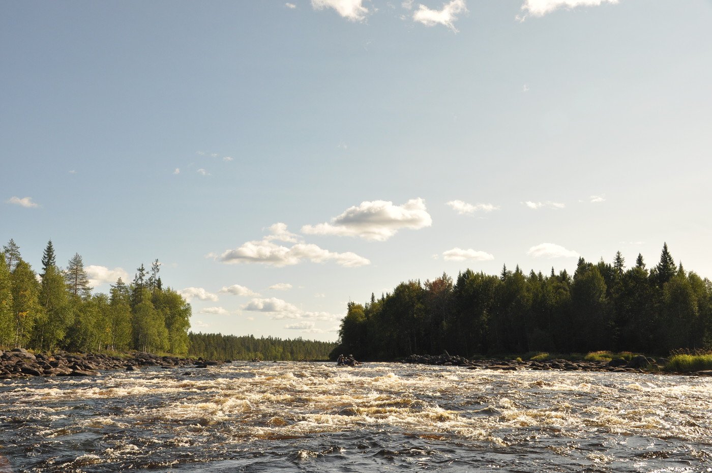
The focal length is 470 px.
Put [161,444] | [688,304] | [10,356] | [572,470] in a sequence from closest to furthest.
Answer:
[572,470] < [161,444] < [10,356] < [688,304]

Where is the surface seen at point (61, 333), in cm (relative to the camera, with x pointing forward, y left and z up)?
(6912, 4342, -1435)

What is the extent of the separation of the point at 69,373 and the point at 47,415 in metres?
24.1

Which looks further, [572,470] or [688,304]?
[688,304]

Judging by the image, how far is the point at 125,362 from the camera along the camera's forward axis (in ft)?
196

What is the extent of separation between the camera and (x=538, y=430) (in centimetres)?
1500

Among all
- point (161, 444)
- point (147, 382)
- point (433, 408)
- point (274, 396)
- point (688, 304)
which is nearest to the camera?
point (161, 444)

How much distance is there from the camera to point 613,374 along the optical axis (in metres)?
39.9

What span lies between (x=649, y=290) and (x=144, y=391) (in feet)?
266

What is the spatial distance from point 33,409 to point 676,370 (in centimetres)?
4742

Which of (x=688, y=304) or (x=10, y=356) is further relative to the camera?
(x=688, y=304)

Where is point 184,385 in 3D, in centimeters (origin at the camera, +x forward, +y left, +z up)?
(2908, 1061, -925)

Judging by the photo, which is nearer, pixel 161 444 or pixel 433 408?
pixel 161 444

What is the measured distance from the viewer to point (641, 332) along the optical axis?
234ft

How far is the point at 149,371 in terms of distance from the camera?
153 ft

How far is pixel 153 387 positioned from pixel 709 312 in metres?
69.2

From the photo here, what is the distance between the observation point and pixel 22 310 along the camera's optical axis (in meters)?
62.3

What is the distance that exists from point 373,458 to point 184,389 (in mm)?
18823

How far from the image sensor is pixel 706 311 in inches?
2499

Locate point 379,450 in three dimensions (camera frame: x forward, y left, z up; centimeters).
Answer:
(1230, -61, -560)

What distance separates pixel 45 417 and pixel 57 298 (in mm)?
64857

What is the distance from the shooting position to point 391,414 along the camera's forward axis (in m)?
17.8

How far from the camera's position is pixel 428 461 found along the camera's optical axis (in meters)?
11.3
